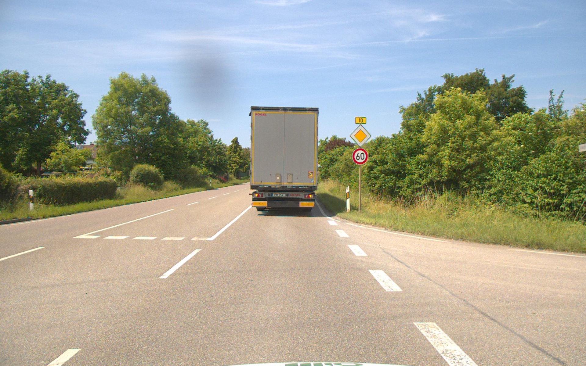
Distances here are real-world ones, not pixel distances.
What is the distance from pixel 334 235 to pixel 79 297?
768 cm

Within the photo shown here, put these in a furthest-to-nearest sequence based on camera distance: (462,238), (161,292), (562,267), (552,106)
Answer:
1. (552,106)
2. (462,238)
3. (562,267)
4. (161,292)

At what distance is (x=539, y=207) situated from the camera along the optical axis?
17.8 metres

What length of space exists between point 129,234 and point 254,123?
676cm

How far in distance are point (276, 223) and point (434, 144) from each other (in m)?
11.2

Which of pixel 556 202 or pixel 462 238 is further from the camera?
pixel 556 202

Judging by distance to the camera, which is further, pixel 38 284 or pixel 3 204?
pixel 3 204

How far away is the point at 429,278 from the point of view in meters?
7.54

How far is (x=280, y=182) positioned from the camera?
1812 cm

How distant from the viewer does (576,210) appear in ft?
55.1

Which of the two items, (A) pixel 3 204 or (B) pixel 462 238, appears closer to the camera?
(B) pixel 462 238

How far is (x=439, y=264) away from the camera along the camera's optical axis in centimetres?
872

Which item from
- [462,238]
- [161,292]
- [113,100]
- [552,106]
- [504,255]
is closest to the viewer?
[161,292]

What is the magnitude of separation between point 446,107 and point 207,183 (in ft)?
135

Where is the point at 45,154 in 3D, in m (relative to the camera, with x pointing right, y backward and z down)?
(-34.31, -66.96, -3.33)

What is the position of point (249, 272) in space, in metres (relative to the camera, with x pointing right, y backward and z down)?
(-0.78, -7.97, 1.42)

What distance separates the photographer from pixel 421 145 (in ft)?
78.8

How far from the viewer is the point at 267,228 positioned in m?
14.3

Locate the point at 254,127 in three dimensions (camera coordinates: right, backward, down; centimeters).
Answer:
(-162, -1819, -187)

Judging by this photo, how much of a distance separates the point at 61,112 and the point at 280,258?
2606 inches

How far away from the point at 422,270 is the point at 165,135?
4282 centimetres

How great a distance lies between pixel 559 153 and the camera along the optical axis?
17.3m

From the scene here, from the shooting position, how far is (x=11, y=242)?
11.2 meters
